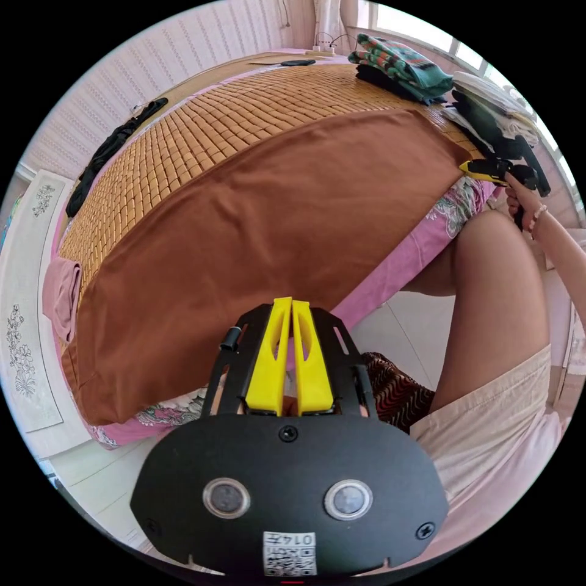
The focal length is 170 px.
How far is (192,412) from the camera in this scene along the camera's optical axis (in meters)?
0.236

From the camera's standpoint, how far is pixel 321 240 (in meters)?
0.209

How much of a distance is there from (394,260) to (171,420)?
0.504 meters

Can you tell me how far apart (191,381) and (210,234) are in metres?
0.217

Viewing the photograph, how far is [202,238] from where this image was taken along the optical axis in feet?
0.740

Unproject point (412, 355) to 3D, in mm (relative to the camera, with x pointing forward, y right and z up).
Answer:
(731, 607, -293)

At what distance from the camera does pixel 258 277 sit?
21.6cm

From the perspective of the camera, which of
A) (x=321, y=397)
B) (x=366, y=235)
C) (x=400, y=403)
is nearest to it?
(x=321, y=397)

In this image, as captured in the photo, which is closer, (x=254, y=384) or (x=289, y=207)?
(x=254, y=384)

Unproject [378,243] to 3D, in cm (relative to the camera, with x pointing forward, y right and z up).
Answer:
(19.6, 10.6, 7.0)

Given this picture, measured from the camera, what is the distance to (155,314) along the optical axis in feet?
0.710

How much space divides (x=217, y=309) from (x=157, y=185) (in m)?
0.365

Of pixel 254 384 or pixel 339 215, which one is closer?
pixel 254 384

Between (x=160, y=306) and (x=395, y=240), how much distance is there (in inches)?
13.84

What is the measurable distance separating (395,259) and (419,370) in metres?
0.826

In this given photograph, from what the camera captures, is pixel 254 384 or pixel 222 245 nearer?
pixel 254 384

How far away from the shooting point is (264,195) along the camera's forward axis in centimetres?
22.7

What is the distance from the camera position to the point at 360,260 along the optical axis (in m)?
0.197

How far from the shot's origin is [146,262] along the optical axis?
8.85 inches

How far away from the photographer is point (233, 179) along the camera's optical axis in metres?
0.234

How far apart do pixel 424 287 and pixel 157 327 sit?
0.618m

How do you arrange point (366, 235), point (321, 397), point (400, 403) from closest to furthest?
point (321, 397) < point (366, 235) < point (400, 403)

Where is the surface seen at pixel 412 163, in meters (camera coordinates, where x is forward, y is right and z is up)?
(0.218, 0.223, 0.254)
